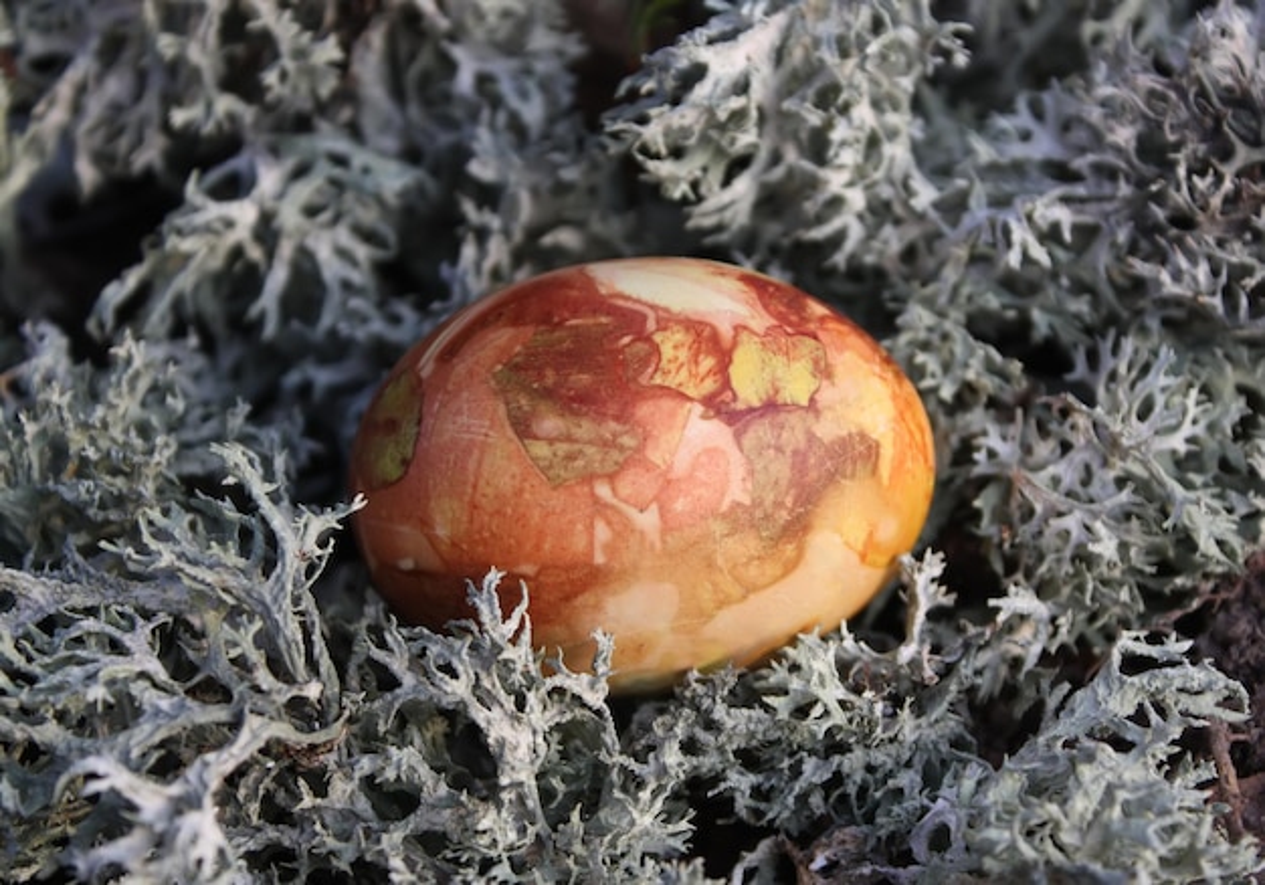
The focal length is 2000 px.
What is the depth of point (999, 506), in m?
0.211
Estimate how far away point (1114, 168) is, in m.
0.222
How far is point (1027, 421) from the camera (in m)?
0.217
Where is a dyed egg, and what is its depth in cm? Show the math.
Position in the image: (643, 465)
Edges: (352, 465), (930, 465)
Size in pixels = 930 - 352 = 578 px
Actual size ≈ 5.6 cm
Depth = focal length · actual size / size in pixels = 2000 · 5.6 / 578 = 19.4 cm
